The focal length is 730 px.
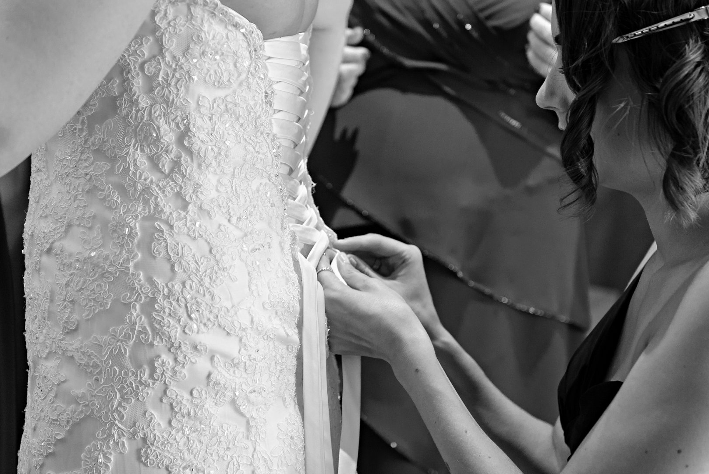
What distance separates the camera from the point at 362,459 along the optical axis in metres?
1.53

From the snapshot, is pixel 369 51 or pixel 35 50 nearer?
pixel 35 50

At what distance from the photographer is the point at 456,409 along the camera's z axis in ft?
2.75

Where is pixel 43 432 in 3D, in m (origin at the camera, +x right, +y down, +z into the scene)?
(-0.30, 0.19, 0.71)

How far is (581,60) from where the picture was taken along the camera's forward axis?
788 millimetres

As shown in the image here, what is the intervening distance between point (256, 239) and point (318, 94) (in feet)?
2.13

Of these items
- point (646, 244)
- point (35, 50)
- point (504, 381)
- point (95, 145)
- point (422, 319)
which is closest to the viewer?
point (35, 50)

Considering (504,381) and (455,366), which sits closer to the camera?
(455,366)

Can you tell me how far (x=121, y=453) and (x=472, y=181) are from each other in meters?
1.04

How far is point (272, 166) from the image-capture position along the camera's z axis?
77 centimetres

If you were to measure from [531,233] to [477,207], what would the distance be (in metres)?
0.14

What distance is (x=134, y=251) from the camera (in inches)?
27.3

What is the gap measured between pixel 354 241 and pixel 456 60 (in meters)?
0.71

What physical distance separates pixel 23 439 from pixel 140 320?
21 centimetres

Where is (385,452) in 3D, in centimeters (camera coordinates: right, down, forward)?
(7, 45, 151)

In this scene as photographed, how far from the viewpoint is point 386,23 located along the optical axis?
1583mm

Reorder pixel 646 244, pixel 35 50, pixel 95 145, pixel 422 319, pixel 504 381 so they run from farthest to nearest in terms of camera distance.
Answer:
pixel 646 244
pixel 504 381
pixel 422 319
pixel 95 145
pixel 35 50

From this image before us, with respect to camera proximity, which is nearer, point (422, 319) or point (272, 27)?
point (272, 27)

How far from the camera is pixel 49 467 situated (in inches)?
27.8

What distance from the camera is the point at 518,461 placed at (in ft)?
3.52

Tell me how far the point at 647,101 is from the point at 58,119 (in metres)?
0.59

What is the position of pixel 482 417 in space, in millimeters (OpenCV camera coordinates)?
(192, 271, 1083)

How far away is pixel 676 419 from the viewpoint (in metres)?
0.68
